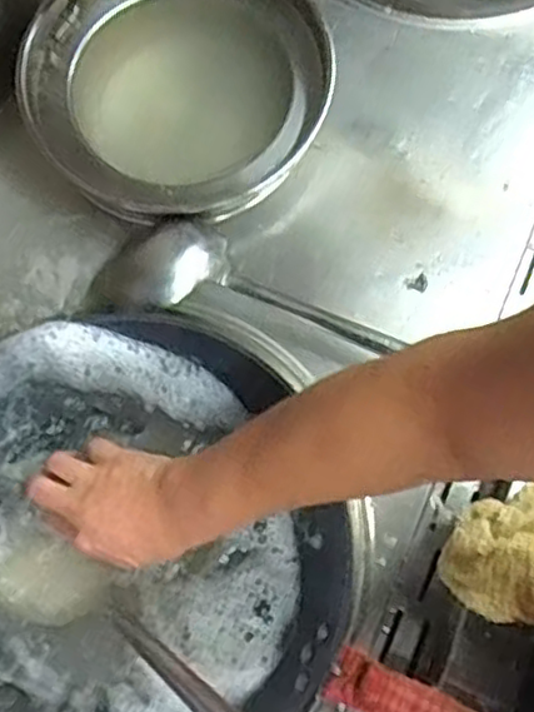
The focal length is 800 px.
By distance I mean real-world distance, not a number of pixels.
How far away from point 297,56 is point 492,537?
1.674 ft

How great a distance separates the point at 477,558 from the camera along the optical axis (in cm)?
64.4

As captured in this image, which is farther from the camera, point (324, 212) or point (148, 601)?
point (324, 212)

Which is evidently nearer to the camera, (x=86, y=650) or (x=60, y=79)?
(x=86, y=650)

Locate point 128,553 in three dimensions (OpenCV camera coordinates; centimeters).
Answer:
(-10.7, 15.2, 64.7)

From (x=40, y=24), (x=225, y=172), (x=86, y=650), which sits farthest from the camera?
(x=225, y=172)

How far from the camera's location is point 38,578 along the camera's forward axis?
69.7 centimetres

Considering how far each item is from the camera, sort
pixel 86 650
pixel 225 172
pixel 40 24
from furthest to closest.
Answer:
1. pixel 225 172
2. pixel 40 24
3. pixel 86 650

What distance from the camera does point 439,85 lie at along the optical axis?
0.840 m

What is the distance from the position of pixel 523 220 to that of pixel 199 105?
0.377 metres

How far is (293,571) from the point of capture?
66.6 cm

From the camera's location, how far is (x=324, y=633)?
61.7 centimetres

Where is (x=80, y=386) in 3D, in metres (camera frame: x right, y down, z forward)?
(-0.163, 0.025, 0.722)

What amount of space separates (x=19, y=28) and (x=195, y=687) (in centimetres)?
64.5

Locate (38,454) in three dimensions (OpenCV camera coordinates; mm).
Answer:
(-199, 85, 727)

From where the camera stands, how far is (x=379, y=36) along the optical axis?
0.851 meters

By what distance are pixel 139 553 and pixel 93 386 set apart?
0.156 m

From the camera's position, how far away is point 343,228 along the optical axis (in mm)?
819

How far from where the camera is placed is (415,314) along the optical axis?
80.3 centimetres

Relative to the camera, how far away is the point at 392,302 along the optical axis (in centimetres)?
80.7

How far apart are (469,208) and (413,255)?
0.264 ft

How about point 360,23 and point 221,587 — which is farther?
point 360,23

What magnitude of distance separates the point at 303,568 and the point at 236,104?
0.496 m
